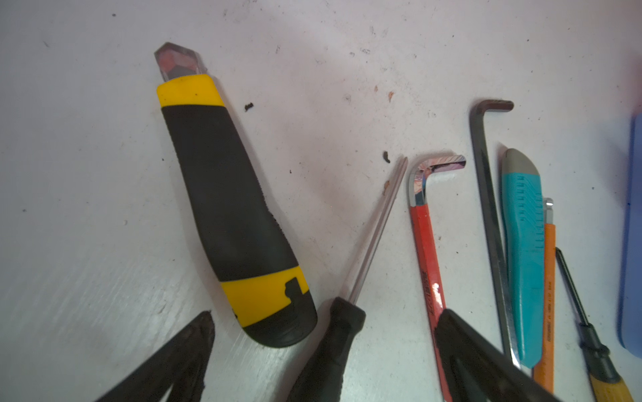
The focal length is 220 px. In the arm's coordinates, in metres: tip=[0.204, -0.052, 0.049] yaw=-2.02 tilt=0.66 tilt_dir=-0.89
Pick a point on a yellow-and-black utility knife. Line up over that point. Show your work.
Yellow-and-black utility knife: at (229, 208)
Going straight down, the gripper lands at: (305, 306)
Error right in the picture ≈ -0.040 m
Error up in the picture ≈ 0.048 m
Picture right, in the arm's axes = (cos(yaw), sin(yaw)) = (cos(-2.02), sin(-2.02)) = (-0.434, -0.901)
Picture up, in the arm's axes = (-sin(yaw), cos(yaw)) = (0.901, -0.434)
Move = error right × picture right + error up × picture up = -0.040 × (-0.434, -0.901) + 0.048 × (0.901, -0.434) = (0.061, 0.015) m
Target = tip + move = (0.204, -0.052) + (0.061, 0.015) = (0.265, -0.037) m
Distance to move = √(0.061² + 0.015²) = 0.063 m
Lined up already (within 0.02 m)? 0.063 ≥ 0.02, so no
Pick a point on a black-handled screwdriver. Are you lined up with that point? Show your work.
Black-handled screwdriver: at (335, 340)
Going straight down, the gripper lands at: (305, 306)
Error right in the picture ≈ 0.016 m
Error up in the picture ≈ -0.018 m
Picture right, in the arm's axes = (cos(yaw), sin(yaw)) = (cos(-2.02), sin(-2.02)) = (-0.434, -0.901)
Picture up, in the arm's axes = (-sin(yaw), cos(yaw)) = (0.901, -0.434)
Move = error right × picture right + error up × picture up = 0.016 × (-0.434, -0.901) + (-0.018) × (0.901, -0.434) = (-0.023, -0.007) m
Target = tip + move = (0.204, -0.052) + (-0.023, -0.007) = (0.181, -0.059) m
Distance to move = √((-0.023)² + (-0.007)²) = 0.024 m
Lined up (within 0.02 m)? 0.024 ≥ 0.02, so no
